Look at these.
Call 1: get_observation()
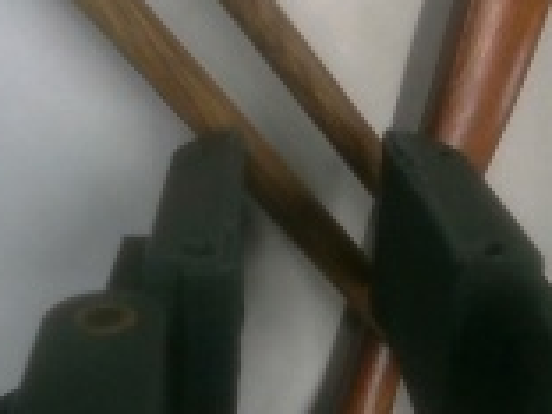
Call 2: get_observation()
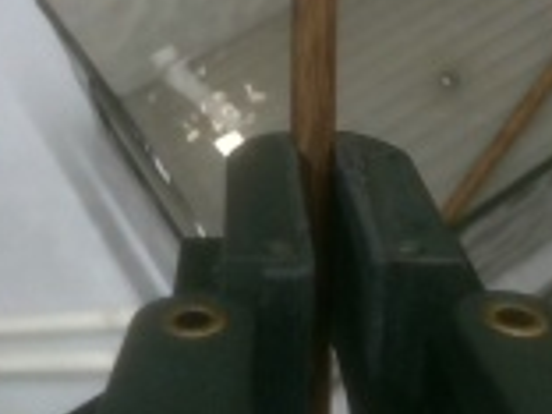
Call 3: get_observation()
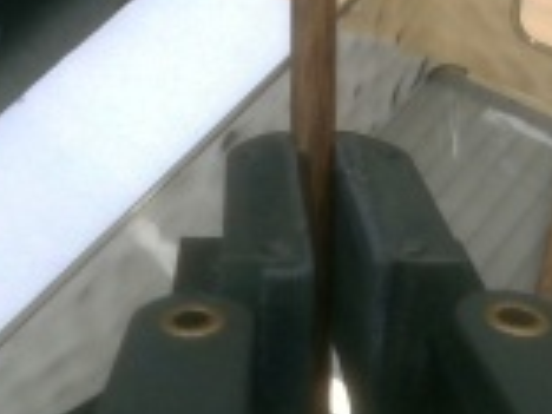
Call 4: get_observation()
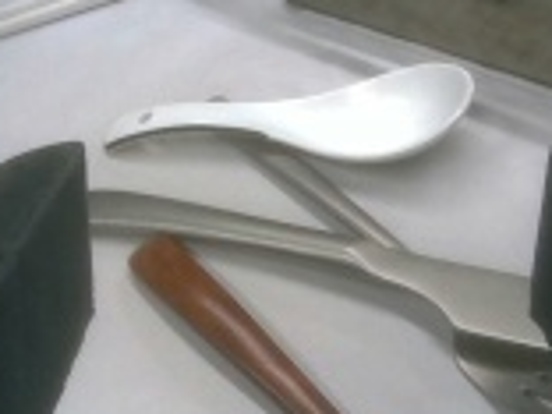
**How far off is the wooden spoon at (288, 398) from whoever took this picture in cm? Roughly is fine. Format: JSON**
{"estimate_cm": 20}

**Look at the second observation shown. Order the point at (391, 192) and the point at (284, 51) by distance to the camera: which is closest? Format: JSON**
{"estimate": "point at (391, 192)"}

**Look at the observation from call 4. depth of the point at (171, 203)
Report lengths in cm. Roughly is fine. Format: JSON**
{"estimate_cm": 25}

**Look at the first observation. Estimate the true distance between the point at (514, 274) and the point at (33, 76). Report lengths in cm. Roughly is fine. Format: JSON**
{"estimate_cm": 7}

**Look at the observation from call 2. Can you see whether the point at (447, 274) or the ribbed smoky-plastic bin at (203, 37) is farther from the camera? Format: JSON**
{"estimate": "ribbed smoky-plastic bin at (203, 37)"}

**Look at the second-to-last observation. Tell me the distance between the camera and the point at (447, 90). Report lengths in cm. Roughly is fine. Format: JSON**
{"estimate_cm": 32}

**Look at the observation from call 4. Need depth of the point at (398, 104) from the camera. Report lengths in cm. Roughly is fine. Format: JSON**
{"estimate_cm": 25}

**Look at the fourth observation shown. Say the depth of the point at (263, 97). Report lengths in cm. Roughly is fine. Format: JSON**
{"estimate_cm": 29}

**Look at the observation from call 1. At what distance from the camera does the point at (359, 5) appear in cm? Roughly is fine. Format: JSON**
{"estimate_cm": 12}

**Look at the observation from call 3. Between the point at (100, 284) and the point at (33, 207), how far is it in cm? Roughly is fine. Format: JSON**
{"estimate_cm": 12}

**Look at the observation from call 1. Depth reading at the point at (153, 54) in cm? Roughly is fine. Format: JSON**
{"estimate_cm": 11}

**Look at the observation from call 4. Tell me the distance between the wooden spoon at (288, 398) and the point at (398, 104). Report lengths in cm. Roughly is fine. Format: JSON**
{"estimate_cm": 10}

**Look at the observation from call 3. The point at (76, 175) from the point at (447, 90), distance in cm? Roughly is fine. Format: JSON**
{"estimate_cm": 17}

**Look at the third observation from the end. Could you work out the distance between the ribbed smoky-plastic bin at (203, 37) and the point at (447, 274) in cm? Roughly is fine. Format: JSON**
{"estimate_cm": 27}

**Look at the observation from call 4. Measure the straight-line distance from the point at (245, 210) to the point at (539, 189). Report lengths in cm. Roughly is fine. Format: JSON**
{"estimate_cm": 9}

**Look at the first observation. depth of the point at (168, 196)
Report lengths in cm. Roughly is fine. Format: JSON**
{"estimate_cm": 8}

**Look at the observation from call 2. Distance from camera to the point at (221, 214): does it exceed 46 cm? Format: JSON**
{"estimate": false}

